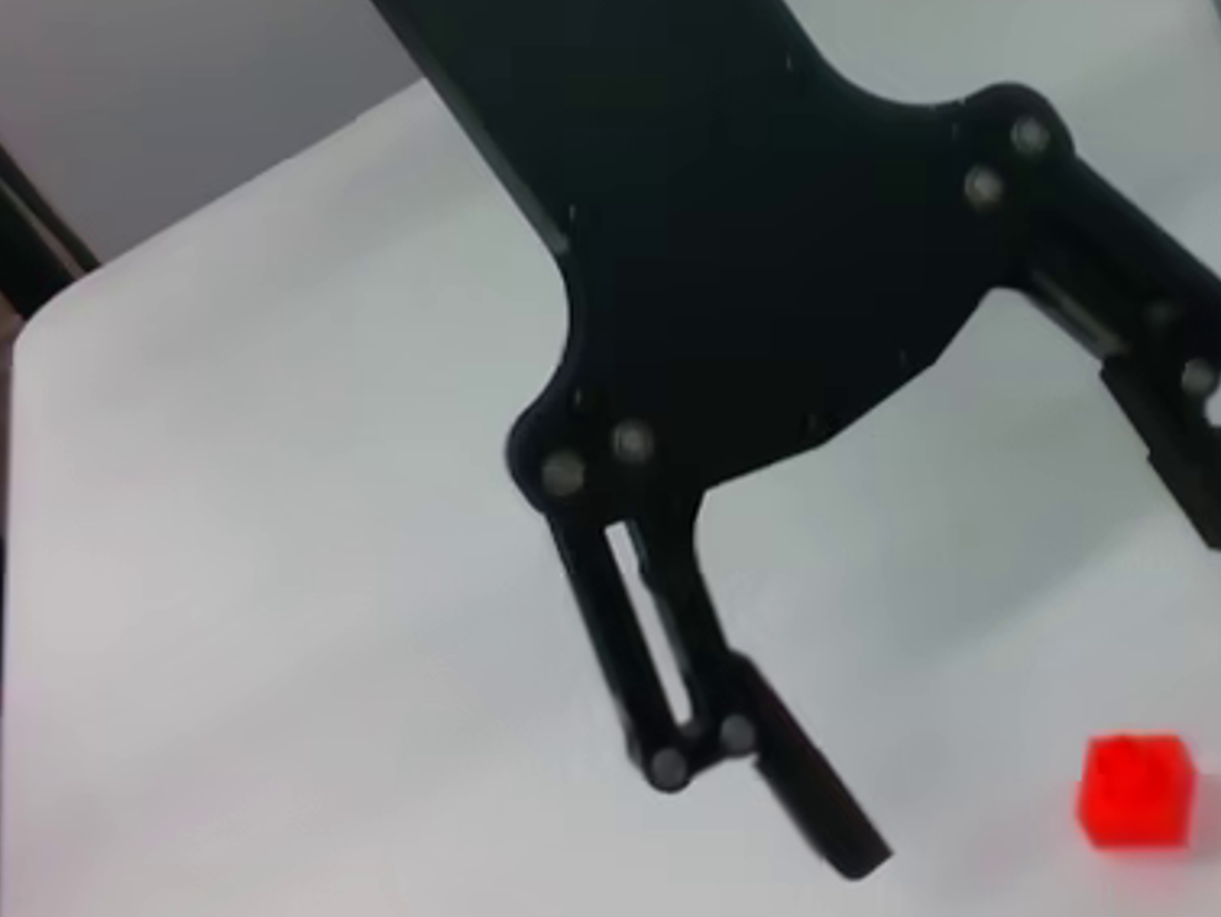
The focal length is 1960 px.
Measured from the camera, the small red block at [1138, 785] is 0.318m away.
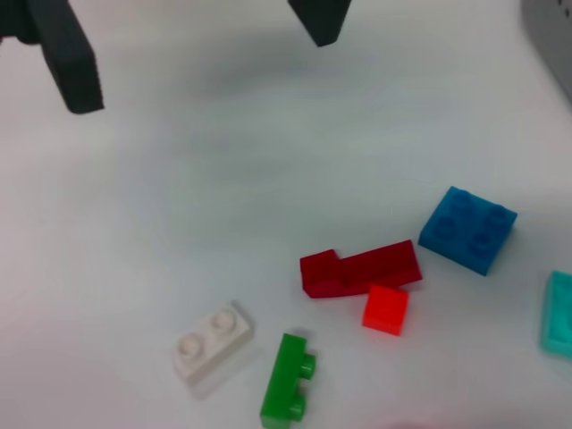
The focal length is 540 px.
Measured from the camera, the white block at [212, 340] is 0.216m away.
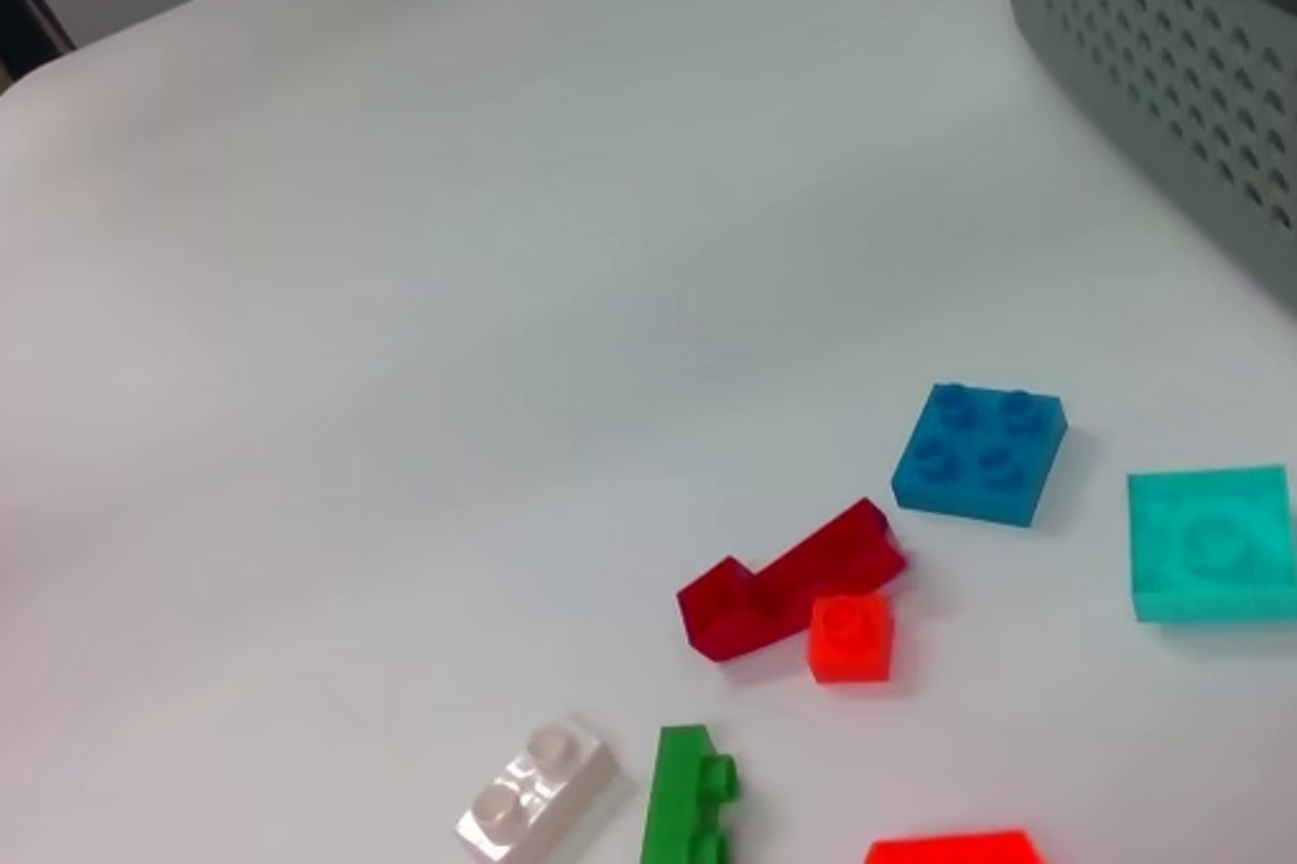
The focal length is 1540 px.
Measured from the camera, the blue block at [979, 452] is 0.344m away.
